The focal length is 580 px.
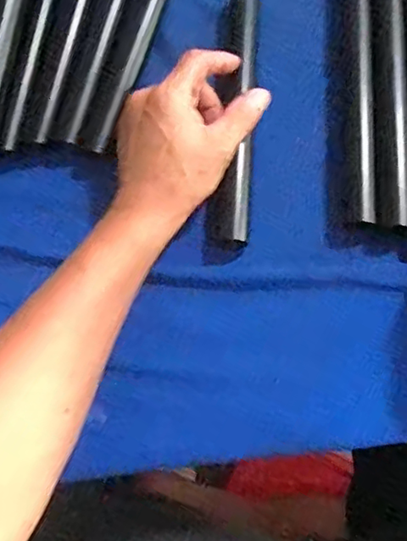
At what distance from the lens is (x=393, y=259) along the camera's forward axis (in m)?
0.393

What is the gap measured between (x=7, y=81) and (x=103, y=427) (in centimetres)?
27.7

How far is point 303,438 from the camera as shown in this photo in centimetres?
39.4

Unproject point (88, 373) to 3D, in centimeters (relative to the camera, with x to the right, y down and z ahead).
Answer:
(-6.8, 6.1, 35.5)

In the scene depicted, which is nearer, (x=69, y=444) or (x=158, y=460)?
(x=69, y=444)

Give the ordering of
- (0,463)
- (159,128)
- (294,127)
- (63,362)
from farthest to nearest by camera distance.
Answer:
1. (294,127)
2. (159,128)
3. (63,362)
4. (0,463)

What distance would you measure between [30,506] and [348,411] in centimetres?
20.4

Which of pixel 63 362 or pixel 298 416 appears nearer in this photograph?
pixel 63 362

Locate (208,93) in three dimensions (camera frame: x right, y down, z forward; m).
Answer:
(0.004, -0.133, 0.431)

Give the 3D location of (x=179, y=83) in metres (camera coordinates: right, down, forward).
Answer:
(-0.016, -0.126, 0.387)

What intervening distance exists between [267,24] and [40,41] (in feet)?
0.611

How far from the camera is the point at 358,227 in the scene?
1.314ft

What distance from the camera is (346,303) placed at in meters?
0.401

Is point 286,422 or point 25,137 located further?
point 25,137

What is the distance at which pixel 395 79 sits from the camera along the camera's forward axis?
41.2cm

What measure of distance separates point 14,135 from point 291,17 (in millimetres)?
240

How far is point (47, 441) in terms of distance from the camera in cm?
32.9

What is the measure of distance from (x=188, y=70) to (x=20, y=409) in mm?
238

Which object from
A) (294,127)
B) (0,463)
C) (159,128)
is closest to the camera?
(0,463)

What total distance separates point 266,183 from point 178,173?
72mm

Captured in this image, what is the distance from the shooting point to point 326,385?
15.66 inches

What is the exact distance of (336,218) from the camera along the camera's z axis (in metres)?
0.406

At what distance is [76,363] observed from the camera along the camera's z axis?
34.9 centimetres
